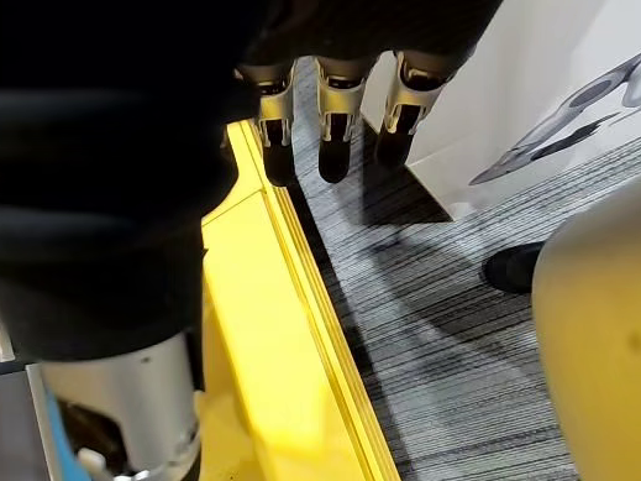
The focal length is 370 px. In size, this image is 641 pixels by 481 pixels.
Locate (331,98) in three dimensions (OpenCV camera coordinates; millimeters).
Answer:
(4, -49, 128)

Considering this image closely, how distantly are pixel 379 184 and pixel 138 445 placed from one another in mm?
518

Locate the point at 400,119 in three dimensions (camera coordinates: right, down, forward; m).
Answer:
(0.028, -0.042, 0.129)

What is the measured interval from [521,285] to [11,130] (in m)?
0.504

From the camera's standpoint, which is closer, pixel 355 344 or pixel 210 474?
pixel 210 474

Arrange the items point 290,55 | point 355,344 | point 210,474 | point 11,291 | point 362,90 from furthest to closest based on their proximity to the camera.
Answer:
point 355,344 > point 210,474 > point 362,90 > point 290,55 > point 11,291

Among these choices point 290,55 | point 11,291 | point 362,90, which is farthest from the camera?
point 362,90

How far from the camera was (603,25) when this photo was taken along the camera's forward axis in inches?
6.38

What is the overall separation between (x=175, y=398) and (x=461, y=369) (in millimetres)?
519

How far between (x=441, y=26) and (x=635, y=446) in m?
0.091

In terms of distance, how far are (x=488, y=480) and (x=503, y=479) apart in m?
0.018

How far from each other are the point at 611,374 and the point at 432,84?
83 mm

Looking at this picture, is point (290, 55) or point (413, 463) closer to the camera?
point (290, 55)

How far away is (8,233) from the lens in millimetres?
43

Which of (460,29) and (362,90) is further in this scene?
(362,90)

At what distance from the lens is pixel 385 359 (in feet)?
1.823

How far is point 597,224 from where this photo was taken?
98 mm

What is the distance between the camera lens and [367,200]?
0.562 metres

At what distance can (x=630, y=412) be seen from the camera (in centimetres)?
7.7

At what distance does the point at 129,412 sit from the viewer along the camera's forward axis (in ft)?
0.201

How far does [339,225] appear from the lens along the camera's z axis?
1.917 ft

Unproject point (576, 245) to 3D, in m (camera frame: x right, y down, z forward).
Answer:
(0.067, 0.001, 0.100)

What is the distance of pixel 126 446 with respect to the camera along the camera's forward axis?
0.212 ft
